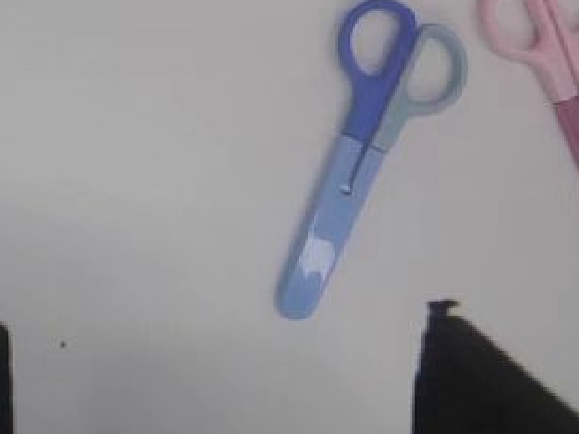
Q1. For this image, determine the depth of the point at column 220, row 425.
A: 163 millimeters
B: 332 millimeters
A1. B

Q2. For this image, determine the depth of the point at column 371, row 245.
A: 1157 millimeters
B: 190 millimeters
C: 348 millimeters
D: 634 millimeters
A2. C

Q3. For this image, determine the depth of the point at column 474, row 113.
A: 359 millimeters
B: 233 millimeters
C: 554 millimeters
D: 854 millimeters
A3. A

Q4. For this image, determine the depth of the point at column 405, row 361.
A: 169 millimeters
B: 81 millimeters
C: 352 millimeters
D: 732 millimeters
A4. C

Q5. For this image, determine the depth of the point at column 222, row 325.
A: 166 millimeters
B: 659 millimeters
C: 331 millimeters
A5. C

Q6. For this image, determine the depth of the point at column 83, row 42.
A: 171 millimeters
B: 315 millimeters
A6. B

